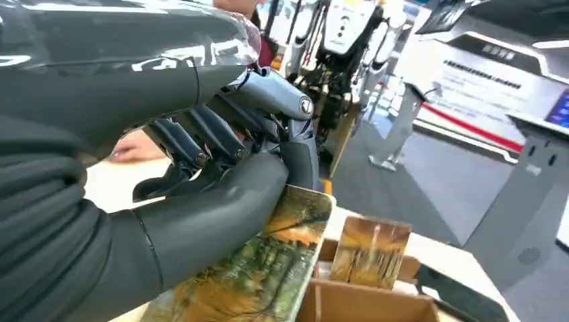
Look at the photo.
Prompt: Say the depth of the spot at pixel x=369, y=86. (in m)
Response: 1.72

